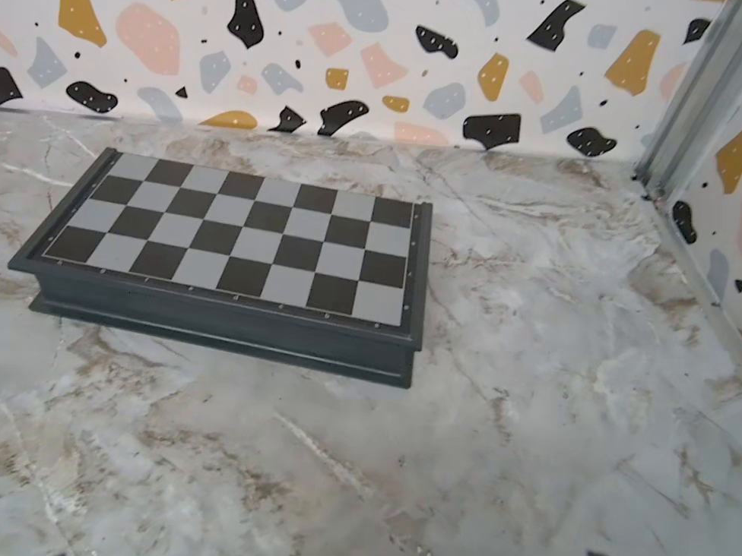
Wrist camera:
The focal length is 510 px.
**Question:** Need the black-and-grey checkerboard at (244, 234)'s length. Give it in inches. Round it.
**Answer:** 9 in

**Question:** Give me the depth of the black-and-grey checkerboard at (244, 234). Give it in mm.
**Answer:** 332 mm

